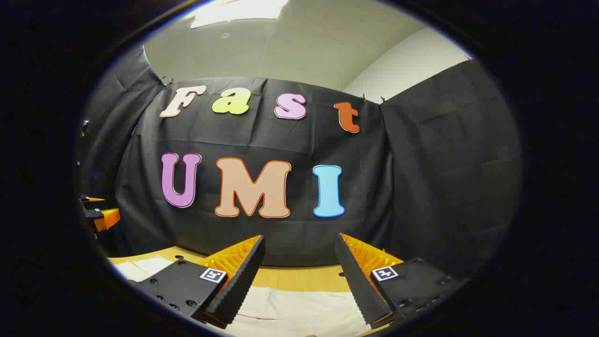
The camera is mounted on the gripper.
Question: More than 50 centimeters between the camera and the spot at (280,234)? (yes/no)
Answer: yes

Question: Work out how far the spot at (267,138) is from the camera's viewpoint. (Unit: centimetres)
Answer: 69.2 centimeters

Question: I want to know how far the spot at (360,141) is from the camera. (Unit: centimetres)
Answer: 85.8 centimeters

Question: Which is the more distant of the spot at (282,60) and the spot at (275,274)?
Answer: the spot at (282,60)

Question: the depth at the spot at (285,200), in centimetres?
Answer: 65.7 centimeters

